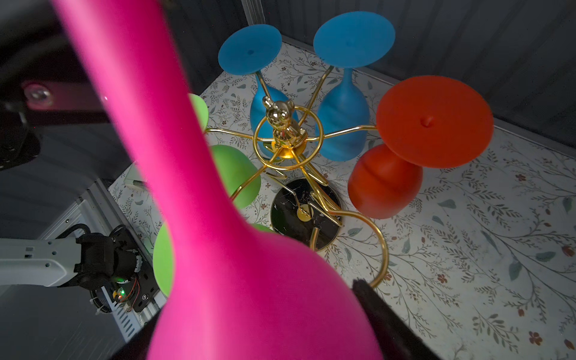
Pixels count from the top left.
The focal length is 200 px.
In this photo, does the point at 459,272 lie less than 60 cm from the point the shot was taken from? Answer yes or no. Yes.
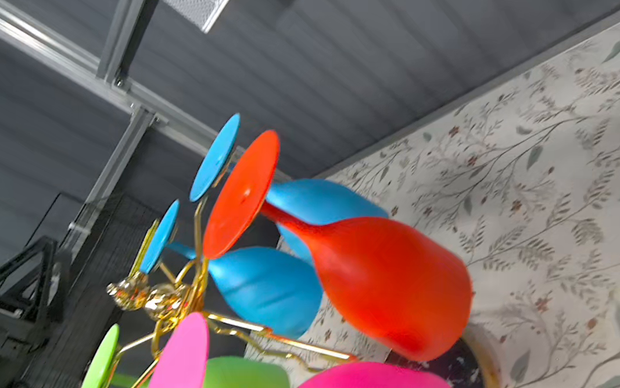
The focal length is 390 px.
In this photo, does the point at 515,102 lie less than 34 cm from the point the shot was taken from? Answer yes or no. No.
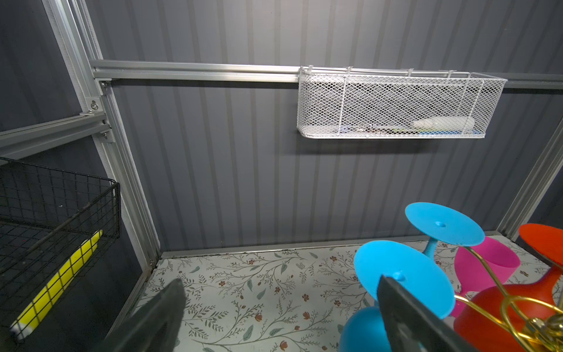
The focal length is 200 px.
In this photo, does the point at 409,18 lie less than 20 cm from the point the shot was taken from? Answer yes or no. No.
